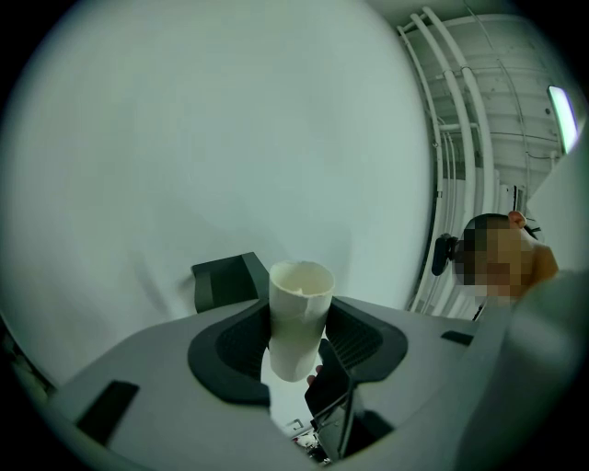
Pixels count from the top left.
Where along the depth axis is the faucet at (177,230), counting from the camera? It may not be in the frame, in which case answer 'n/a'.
n/a

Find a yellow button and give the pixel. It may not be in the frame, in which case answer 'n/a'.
n/a

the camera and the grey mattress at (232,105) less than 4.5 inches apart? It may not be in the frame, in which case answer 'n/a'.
n/a

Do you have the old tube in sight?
yes

